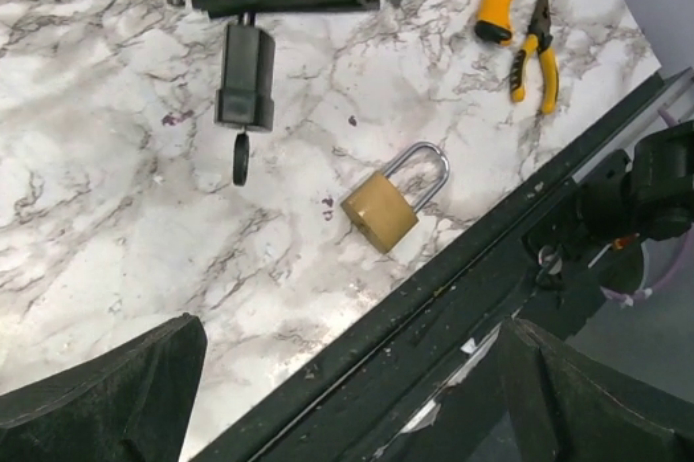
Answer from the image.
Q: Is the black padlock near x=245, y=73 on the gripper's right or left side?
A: left
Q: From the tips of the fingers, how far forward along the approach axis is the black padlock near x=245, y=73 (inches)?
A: 5.9
